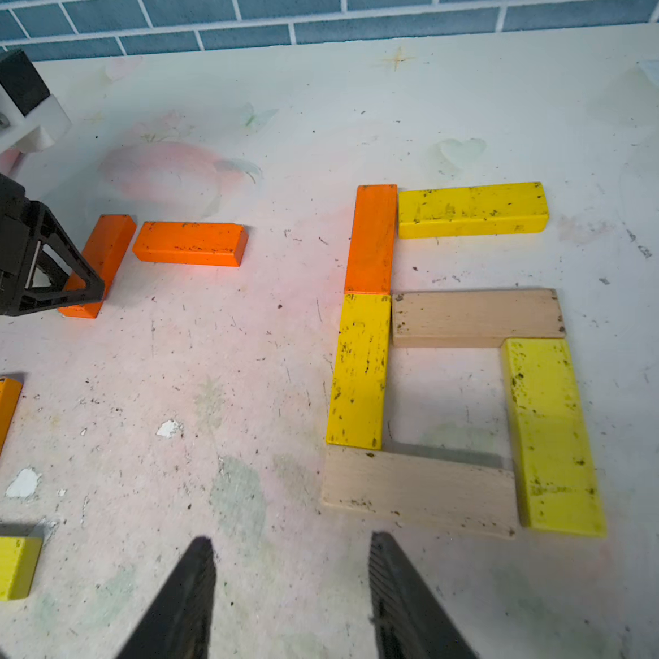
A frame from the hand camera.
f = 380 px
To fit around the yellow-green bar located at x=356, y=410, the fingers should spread 3 cm.
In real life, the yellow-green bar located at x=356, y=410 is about 9 cm long.
